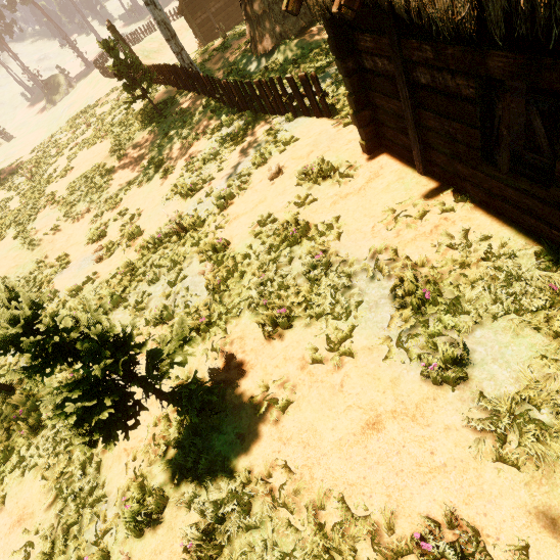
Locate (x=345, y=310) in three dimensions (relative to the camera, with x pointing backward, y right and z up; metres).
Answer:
(-5.49, 1.11, -0.51)

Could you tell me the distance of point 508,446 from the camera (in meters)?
3.55

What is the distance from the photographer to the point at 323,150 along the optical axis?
348 inches

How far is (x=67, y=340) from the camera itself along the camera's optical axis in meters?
4.13

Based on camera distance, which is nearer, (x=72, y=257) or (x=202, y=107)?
(x=72, y=257)

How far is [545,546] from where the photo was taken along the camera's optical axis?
302 cm

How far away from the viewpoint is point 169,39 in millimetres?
15509

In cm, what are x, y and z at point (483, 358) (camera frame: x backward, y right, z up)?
(-415, 258, -99)

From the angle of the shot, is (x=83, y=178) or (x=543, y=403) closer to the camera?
(x=543, y=403)

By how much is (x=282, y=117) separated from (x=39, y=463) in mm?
11527

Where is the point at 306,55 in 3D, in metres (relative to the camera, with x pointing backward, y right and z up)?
(-13.58, 1.07, 9.27)

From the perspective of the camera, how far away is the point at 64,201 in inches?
617

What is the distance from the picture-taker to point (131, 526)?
15.9ft

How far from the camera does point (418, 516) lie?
3558 mm

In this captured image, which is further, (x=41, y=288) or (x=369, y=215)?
(x=41, y=288)

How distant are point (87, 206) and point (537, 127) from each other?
16435 mm

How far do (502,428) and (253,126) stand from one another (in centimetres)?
1167

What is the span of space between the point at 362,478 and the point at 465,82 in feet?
16.9

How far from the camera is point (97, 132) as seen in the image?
20.2 metres

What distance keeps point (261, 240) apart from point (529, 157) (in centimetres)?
510

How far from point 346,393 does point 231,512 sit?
228 cm

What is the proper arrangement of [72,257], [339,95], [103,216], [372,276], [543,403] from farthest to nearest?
[103,216] > [72,257] > [339,95] > [372,276] > [543,403]

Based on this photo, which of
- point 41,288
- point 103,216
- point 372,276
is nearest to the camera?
point 372,276
